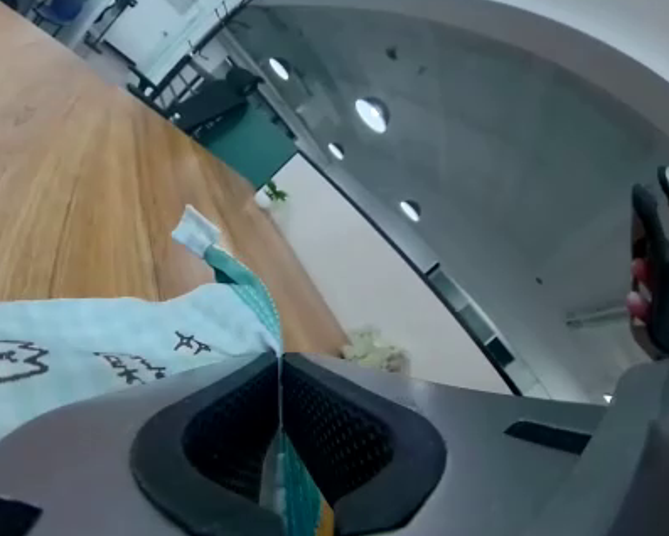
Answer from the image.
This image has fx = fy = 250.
What's the distance to the spot at (71,353) from the camera position?
Answer: The z-distance from the camera to the spot at (71,353) is 92 millimeters.
How far back from the lens is the spot at (477,144)?
Answer: The estimated depth of the spot at (477,144) from the camera is 3494 millimeters.
If you measured from the camera, how much farther would the spot at (385,241) be than the spot at (177,277)?
Answer: The spot at (385,241) is farther from the camera than the spot at (177,277) by 423 millimeters.
how far is it the spot at (334,191) to the spot at (177,277)
Answer: The estimated distance from the spot at (177,277) to the spot at (334,191) is 591 millimeters.
